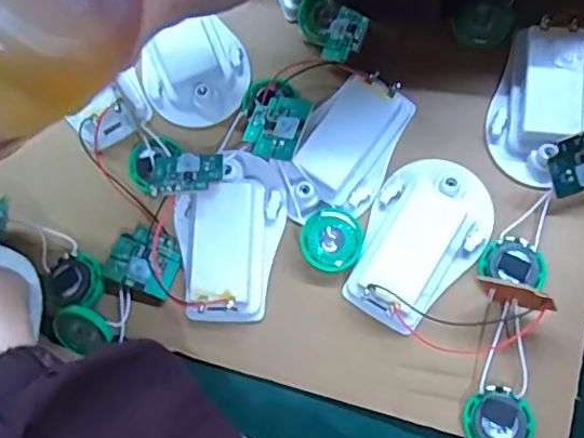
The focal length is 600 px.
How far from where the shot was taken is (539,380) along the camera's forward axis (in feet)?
0.858

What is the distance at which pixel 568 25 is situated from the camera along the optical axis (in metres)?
0.276

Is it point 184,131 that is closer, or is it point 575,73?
point 575,73

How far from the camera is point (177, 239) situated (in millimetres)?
292

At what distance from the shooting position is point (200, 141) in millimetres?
304

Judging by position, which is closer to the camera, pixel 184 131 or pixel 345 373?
pixel 345 373

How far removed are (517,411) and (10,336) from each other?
19.9 centimetres

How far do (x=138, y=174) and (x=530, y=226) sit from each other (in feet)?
0.611

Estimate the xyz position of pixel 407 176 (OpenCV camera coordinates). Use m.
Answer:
(0.055, -0.020, 0.285)

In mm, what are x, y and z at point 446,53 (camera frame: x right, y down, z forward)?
(77, -82, 295)

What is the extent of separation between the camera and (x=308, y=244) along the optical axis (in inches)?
11.00

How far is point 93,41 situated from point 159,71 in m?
0.136

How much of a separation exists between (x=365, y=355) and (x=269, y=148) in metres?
0.104

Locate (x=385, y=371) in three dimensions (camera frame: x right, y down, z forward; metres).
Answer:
(0.042, 0.068, 0.273)

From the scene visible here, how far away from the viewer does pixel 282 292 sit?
0.933 feet

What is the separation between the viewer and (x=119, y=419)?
20.2 centimetres

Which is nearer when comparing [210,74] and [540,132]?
[540,132]

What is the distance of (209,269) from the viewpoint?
27.3 cm

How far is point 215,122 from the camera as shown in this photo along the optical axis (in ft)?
0.994

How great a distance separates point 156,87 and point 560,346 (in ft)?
0.735

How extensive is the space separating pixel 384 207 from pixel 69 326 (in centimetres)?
15.3
